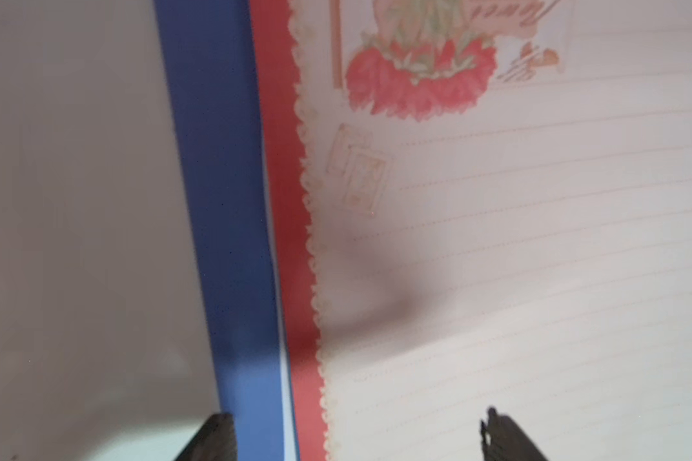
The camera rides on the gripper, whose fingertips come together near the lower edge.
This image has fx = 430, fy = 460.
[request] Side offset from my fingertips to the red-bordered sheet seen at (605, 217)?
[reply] 6.7 centimetres right.
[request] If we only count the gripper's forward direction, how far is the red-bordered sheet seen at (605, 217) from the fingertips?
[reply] Approximately 3.9 centimetres.
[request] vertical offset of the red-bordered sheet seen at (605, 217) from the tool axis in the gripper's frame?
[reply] 3.1 centimetres up.
